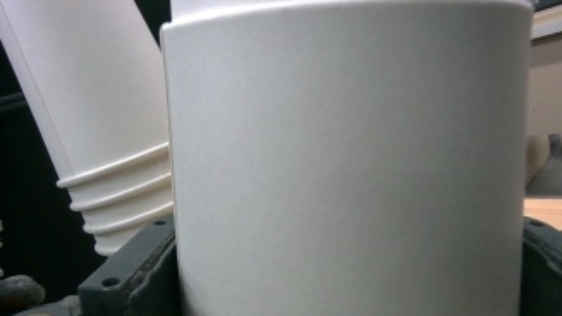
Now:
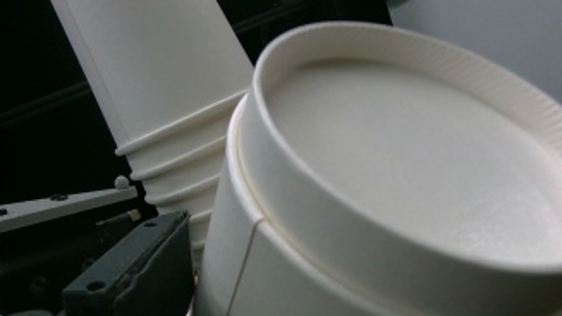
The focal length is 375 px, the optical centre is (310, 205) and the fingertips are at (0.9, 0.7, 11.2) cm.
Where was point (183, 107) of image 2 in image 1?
[126, 149]
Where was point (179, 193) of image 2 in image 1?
[123, 223]
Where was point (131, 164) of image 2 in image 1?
[73, 196]
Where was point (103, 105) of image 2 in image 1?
[49, 141]
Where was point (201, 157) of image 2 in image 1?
[145, 192]
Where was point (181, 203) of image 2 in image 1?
[122, 232]
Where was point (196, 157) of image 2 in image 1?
[140, 191]
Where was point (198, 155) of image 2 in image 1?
[142, 190]
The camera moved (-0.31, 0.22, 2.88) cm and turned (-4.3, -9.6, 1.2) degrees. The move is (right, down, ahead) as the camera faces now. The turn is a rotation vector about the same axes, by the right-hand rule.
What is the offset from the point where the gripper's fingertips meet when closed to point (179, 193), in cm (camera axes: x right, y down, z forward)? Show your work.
Same point in image 1: (123, 223)
Lens distortion: small, but the shift is too small to rely on once the turn is undone
Estimated depth: about 17.5 cm
Right of the camera = (x - centre x) * depth / focal length = (179 - 310) * 17.5 / 375 = -6.1 cm
Down from the camera = (y - centre y) * depth / focal length = (193 - 205) * 17.5 / 375 = -0.6 cm
Offset = (right, down, depth) - fingertips = (-6.1, -0.6, 17.5) - (0.9, 0.7, 11.2) = (-7.0, -1.3, 6.3) cm
Would closing now pinch that exact spot? no
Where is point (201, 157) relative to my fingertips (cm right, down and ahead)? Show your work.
Same point in image 1: (145, 192)
Lens distortion: small, but the shift is too small to rely on once the turn is undone
Estimated depth: about 17.0 cm
Right of the camera = (x - centre x) * depth / focal length = (201 - 310) * 17.0 / 375 = -4.9 cm
Down from the camera = (y - centre y) * depth / focal length = (157 - 205) * 17.0 / 375 = -2.2 cm
Offset = (right, down, depth) - fingertips = (-4.9, -2.2, 17.0) - (0.9, 0.7, 11.2) = (-5.8, -2.9, 5.8) cm
Would closing now pinch that exact spot? no
